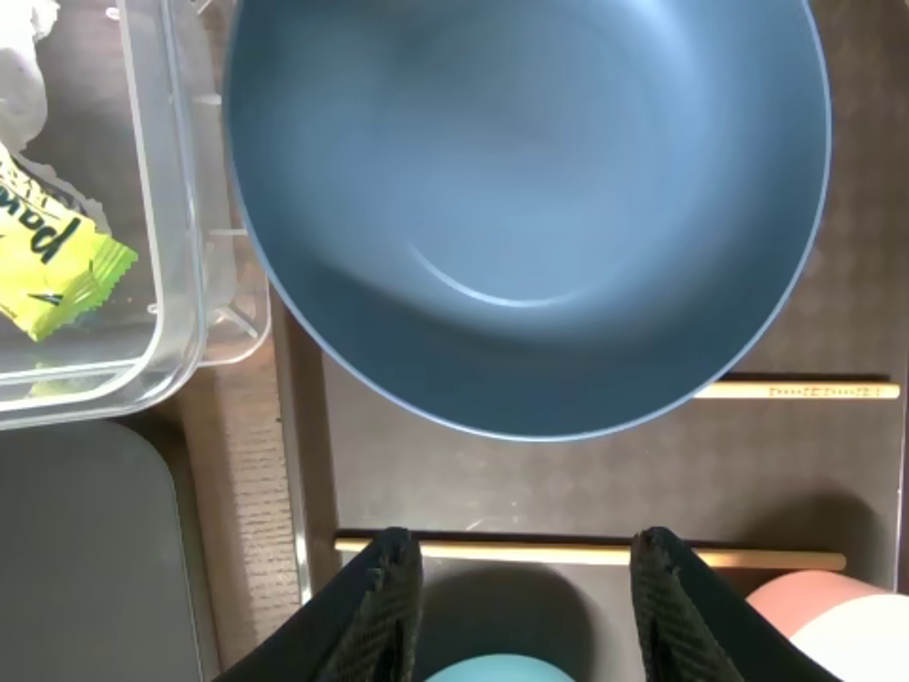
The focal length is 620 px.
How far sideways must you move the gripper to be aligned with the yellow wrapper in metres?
0.148 left
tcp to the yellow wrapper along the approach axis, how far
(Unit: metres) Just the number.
0.102
